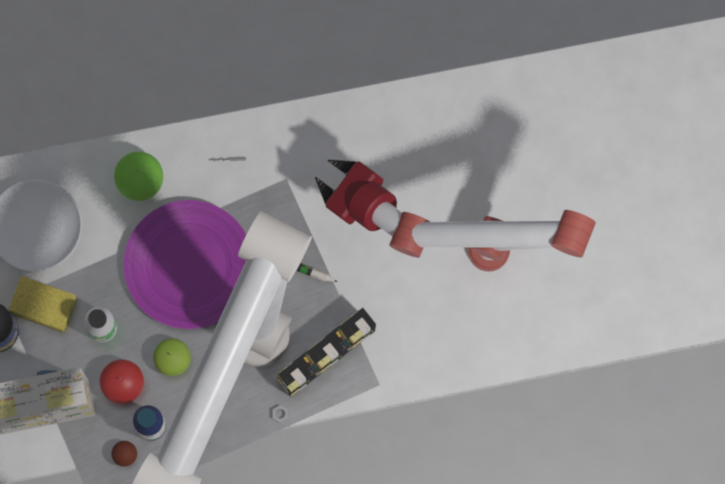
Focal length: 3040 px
Query: Looking at this photo, what's the depth of the nut at [282, 419]? In m, please.
Result: 5.02 m or so.
Query: Find the distance between the sponge at [42, 304] and the camera. In m, please.
Result: Close to 5.02 m.
Query: The sponge at [42, 304] is how far from the bowl at [38, 224]? In m, please.
Result: 0.14 m
Query: Quick one: depth of the ball at [124, 453]? In m, please.
Result: Maybe 4.98 m.
Query: Estimate the distance from the camera to the bowl at [38, 224]. In m, please.
Result: I'd say 5.08 m.
